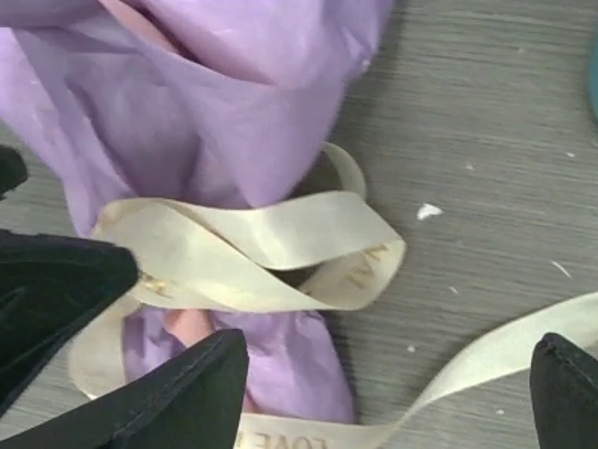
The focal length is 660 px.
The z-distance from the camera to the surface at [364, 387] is 301 mm.
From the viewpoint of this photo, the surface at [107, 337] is 277 mm away.
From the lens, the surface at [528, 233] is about 283 mm away.
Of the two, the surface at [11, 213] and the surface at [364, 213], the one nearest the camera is the surface at [364, 213].
